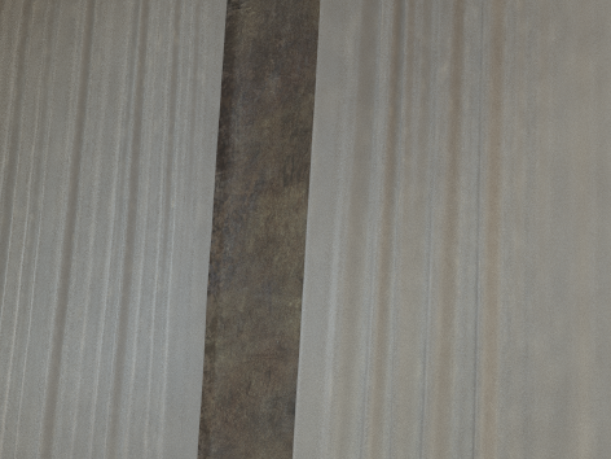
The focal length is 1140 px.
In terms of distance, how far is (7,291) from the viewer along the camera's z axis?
10030 millimetres

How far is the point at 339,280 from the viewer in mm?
7743

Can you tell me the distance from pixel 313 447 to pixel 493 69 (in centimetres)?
275

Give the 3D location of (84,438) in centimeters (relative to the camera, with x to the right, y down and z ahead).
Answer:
(-171, 163, 894)

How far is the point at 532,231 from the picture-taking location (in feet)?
22.8

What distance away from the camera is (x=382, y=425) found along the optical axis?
7.23 metres

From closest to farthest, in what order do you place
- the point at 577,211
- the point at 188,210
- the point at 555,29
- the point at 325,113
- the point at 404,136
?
the point at 577,211
the point at 555,29
the point at 404,136
the point at 325,113
the point at 188,210

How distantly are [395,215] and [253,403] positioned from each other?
1735mm

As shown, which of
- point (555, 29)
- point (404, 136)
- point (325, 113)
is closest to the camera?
point (555, 29)

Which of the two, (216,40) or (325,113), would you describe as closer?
(325,113)

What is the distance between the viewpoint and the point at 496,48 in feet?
24.6

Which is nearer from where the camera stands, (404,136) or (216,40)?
(404,136)

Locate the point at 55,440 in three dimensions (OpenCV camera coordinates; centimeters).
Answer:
(-198, 168, 917)

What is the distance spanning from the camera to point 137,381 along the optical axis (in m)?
8.72

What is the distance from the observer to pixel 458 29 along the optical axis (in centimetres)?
778

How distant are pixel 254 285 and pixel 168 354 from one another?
0.83m

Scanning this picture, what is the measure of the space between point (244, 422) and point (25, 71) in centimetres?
437

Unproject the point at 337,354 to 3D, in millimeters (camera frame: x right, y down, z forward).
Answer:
(211, 833, 7572)

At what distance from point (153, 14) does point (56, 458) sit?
3.73 meters

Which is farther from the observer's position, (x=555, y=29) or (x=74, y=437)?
(x=74, y=437)

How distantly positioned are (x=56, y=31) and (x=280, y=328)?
402 centimetres

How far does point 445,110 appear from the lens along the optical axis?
7.59 metres

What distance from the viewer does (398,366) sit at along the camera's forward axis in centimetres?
724
